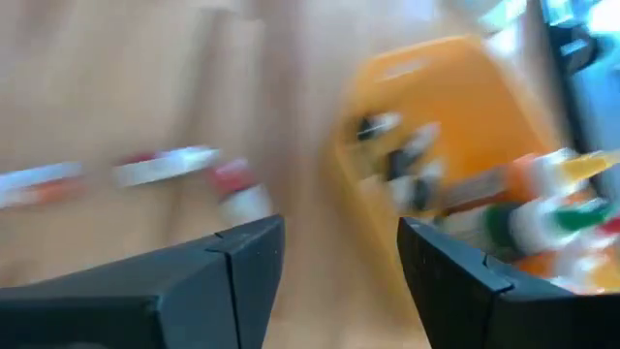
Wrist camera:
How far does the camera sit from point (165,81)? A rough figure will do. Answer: about 8 inches
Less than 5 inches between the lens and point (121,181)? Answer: no
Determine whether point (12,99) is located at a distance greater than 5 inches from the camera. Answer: yes
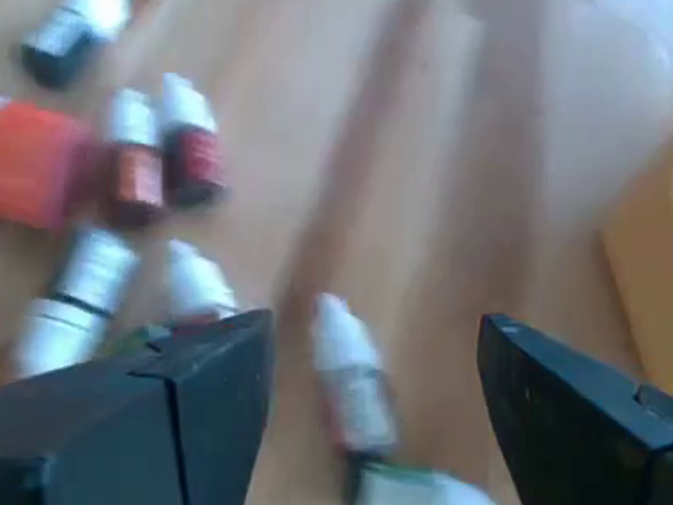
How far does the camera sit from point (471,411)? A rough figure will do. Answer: about 8 inches
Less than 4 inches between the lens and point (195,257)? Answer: no
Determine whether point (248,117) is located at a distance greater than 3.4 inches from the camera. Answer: yes
